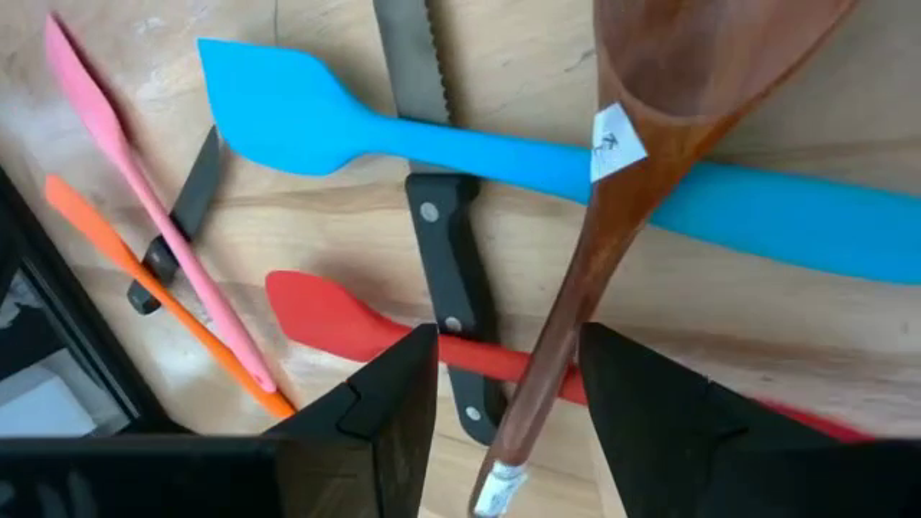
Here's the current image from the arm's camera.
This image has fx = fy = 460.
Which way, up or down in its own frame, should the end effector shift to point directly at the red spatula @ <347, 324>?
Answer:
In the gripper's own frame, pointing straight at the red spatula @ <347, 324> requires the gripper to move down.
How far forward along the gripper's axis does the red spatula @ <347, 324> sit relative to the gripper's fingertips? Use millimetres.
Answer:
Something like 58 mm.
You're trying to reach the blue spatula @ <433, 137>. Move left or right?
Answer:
Left, no doubt.
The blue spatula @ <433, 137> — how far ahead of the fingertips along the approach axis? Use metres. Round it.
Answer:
0.03 m or so.
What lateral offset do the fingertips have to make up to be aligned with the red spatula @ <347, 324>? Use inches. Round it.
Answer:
2 in left, roughly.
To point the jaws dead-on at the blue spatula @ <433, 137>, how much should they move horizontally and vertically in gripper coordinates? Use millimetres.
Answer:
The gripper should go 18 mm left and 43 mm up.
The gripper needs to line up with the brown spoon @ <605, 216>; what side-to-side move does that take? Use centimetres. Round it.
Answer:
Looks like 2 cm right.
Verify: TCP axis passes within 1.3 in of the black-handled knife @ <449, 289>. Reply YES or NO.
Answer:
YES
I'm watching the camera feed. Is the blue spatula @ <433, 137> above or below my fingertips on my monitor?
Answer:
The blue spatula @ <433, 137> appears above the fingertips in the camera image.
